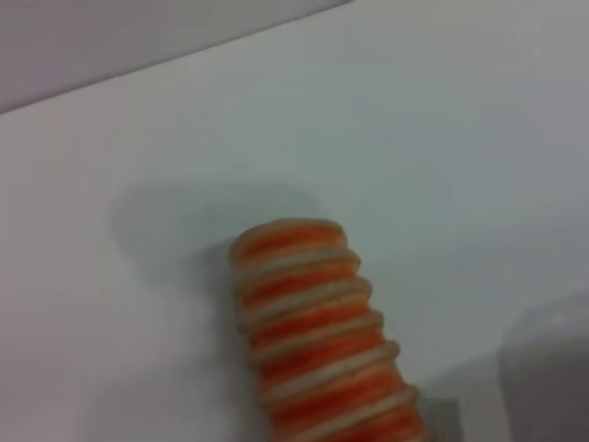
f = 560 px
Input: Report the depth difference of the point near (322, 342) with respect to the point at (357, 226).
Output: -58 millimeters.
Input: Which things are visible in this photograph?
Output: An orange and pale banded object, a whitish surface and some grey shadows are visible.
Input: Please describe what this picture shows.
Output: The picture shows a slightly blurred, ridged object with alternating orange and pale bands, lying on a plain whitish surface and extending beyond the bottom edge of the frame.
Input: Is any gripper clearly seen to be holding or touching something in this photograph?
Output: No, no grip or contact is clearly visible.
